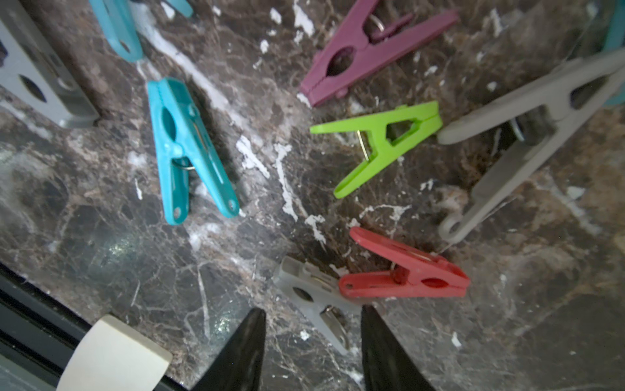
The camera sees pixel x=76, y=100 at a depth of 3.5 inches.
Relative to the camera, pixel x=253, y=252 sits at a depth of 4.4 inches.
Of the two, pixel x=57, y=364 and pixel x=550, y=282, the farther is pixel x=57, y=364.
